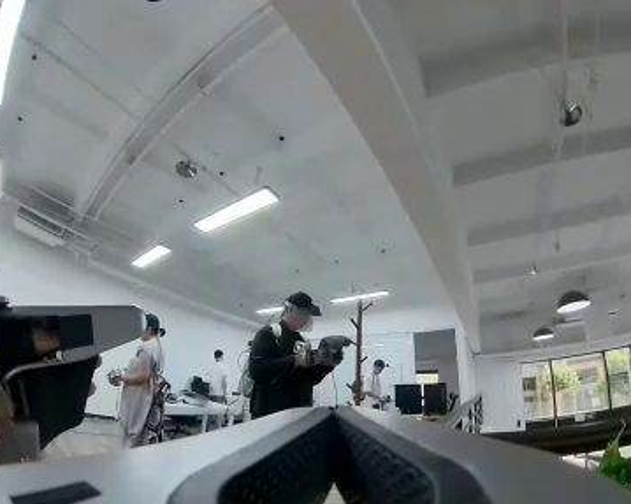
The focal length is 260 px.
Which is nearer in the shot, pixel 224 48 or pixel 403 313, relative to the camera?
pixel 224 48

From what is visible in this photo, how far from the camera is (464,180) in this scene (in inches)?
125.15

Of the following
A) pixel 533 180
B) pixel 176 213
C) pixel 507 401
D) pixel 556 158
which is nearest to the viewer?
pixel 556 158

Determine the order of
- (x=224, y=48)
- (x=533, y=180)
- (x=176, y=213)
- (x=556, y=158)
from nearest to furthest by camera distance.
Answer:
(x=224, y=48)
(x=556, y=158)
(x=533, y=180)
(x=176, y=213)

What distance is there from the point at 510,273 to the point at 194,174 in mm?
5907

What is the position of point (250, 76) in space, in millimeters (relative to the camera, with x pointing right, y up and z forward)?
(-626, 1676, 2300)

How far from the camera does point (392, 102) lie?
38.41 inches

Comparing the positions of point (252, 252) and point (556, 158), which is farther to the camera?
point (252, 252)

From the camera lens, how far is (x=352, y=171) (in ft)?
11.111

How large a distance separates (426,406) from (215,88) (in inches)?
193.44

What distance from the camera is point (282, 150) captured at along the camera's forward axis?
314.6 cm

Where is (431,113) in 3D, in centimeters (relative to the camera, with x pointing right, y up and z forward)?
(120.7, 150.3, 254.8)

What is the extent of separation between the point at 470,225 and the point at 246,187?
3619 mm

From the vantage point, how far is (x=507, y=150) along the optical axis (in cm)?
275.2

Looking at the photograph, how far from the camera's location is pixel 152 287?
551.5 cm

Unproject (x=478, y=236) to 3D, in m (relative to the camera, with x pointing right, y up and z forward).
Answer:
(2.828, 0.321, 4.159)

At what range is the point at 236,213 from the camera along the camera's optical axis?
9.349 ft

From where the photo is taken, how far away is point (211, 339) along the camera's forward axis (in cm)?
621.8

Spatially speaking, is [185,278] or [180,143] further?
[185,278]

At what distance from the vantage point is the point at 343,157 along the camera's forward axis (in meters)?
3.182

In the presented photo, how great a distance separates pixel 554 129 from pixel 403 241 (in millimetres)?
2933

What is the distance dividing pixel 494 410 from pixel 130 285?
9638mm

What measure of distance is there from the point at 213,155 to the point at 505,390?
27.527ft
